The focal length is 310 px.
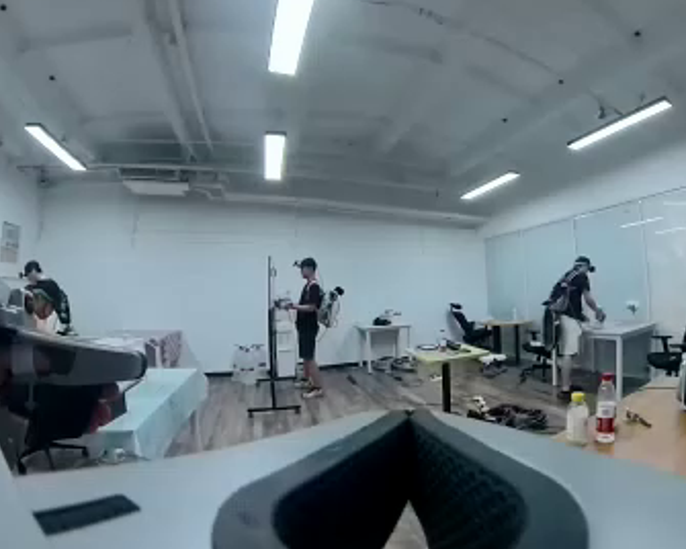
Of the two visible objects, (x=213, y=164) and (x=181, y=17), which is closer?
(x=181, y=17)

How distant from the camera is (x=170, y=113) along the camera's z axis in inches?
133.26

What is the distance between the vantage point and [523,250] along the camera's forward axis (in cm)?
502.8

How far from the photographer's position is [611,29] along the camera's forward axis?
1820 mm

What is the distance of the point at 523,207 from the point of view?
5.004 meters

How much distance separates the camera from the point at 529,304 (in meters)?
4.818

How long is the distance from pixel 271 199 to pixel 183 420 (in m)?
3.808

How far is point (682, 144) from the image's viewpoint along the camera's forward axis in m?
2.142

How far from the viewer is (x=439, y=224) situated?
20.061 ft

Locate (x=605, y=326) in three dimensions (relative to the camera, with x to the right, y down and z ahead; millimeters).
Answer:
(3118, 689, 2905)

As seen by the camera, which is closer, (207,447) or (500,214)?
(207,447)

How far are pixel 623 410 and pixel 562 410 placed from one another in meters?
2.177

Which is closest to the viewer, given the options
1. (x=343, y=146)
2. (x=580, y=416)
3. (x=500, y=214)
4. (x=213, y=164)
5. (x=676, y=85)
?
(x=580, y=416)

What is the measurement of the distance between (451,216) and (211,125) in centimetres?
437.7

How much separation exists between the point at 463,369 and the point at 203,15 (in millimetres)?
5674

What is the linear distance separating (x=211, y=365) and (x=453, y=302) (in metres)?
4.566

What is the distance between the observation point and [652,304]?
8.800ft

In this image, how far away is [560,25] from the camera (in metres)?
2.024

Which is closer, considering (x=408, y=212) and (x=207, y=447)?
(x=207, y=447)

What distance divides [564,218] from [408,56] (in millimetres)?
3460

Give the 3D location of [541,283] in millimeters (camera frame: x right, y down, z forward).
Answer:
(3321, 187, 4553)

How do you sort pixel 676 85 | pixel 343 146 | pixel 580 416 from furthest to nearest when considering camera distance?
pixel 343 146, pixel 676 85, pixel 580 416

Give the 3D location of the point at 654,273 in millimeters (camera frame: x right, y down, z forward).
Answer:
(3805, 34, 2662)
